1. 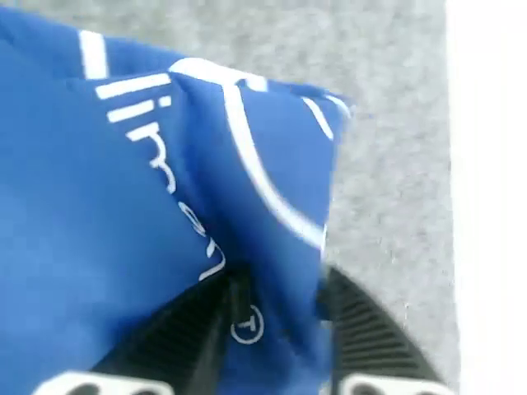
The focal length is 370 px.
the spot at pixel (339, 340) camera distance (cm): 8.7
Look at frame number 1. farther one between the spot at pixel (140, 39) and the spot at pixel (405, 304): spot at pixel (405, 304)
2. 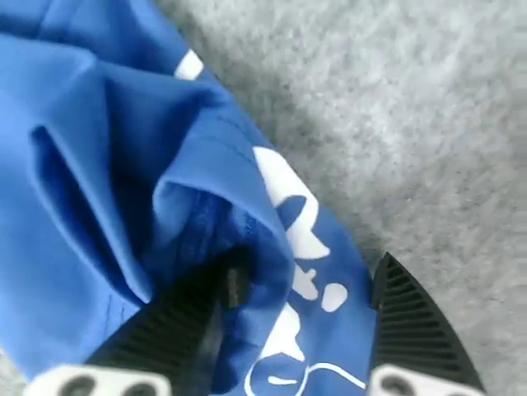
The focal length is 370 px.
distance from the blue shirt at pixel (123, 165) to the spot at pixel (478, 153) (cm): 10.0
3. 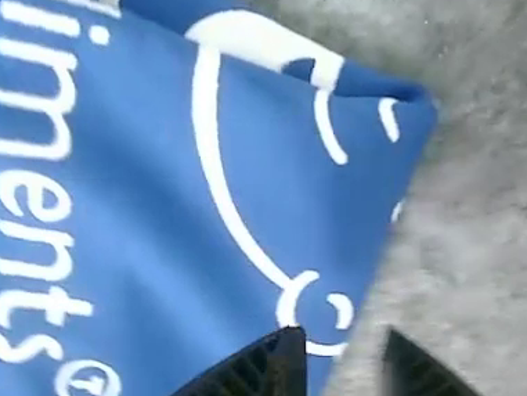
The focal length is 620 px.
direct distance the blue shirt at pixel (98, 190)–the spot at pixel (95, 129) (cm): 1.4
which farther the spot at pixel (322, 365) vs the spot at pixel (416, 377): spot at pixel (322, 365)
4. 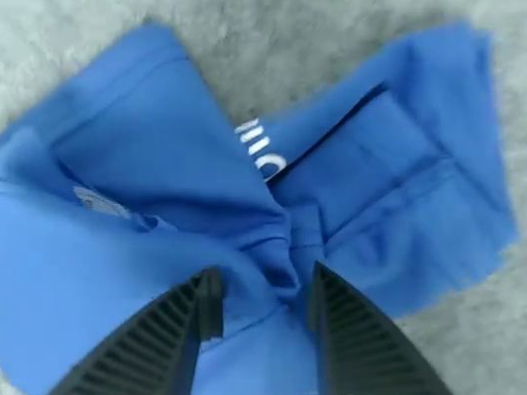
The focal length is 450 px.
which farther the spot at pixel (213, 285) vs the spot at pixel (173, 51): spot at pixel (173, 51)
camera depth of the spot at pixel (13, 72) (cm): 18.1
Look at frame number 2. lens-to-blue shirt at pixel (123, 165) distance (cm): 10.4
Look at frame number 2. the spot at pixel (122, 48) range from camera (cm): 9.2
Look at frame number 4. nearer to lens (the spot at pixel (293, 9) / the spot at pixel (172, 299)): spot at pixel (172, 299)
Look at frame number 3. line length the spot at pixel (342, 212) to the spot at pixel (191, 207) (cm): 3.4
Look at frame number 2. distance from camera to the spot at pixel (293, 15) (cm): 9.1
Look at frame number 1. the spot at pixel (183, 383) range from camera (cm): 7.7
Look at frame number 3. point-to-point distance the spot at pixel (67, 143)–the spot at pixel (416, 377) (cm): 8.8
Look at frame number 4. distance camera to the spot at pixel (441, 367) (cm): 18.5
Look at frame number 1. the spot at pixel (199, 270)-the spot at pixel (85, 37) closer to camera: spot at pixel (85, 37)
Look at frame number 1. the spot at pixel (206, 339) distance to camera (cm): 9.1
